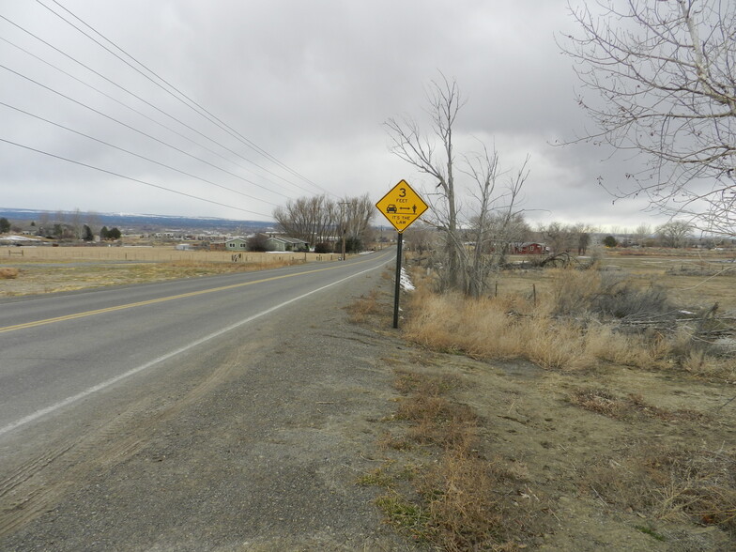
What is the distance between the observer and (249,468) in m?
3.08

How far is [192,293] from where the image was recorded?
1392cm

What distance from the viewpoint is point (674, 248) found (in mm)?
3729

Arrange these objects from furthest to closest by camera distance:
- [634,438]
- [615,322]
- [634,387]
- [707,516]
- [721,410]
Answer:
1. [615,322]
2. [634,387]
3. [721,410]
4. [634,438]
5. [707,516]

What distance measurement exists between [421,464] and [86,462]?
2.57m

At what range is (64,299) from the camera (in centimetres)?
1203

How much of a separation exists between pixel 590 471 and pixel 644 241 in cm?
225

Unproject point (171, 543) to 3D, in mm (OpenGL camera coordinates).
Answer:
(-1097, -1490, -2285)

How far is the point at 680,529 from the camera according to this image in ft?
9.22

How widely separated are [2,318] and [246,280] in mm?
11663

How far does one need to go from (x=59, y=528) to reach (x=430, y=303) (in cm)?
999

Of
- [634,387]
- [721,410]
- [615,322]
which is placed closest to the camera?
[721,410]

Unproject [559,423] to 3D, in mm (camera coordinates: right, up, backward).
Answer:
(2226, -1714, -4750)

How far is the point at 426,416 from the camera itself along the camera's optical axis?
4.26 meters

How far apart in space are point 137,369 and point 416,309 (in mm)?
8361

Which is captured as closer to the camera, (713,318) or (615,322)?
(713,318)

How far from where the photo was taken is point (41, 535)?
91.1 inches

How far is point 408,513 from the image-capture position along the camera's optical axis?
2643 millimetres

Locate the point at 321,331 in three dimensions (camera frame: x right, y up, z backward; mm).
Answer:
(-939, -1128, -8273)

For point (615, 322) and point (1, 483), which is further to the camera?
point (615, 322)

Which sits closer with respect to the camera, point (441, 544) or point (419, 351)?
point (441, 544)

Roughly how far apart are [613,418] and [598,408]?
25 centimetres

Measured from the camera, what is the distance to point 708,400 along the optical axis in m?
6.17
